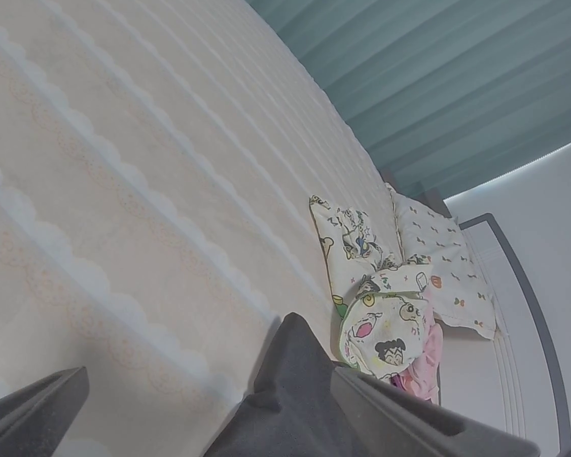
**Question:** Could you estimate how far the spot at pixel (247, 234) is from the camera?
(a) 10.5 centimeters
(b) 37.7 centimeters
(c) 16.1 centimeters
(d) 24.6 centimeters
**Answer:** (d) 24.6 centimeters

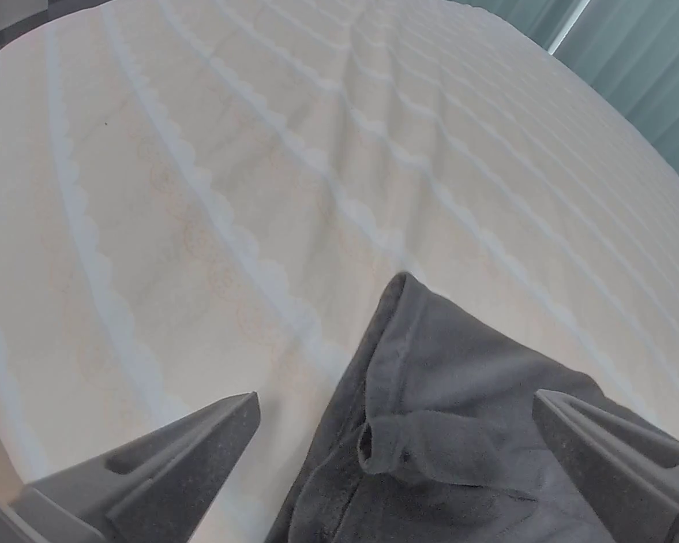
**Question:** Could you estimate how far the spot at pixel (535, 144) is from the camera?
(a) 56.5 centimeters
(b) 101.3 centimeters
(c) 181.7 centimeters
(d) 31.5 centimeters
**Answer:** (d) 31.5 centimeters

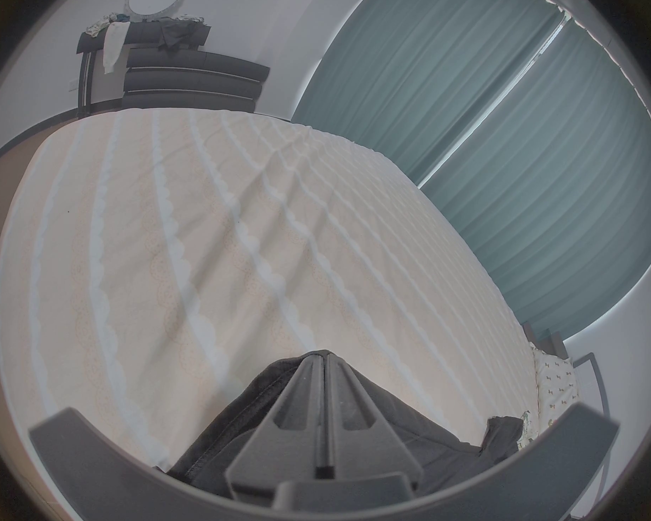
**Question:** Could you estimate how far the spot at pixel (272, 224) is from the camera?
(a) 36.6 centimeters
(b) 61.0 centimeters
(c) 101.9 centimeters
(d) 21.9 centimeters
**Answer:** (d) 21.9 centimeters

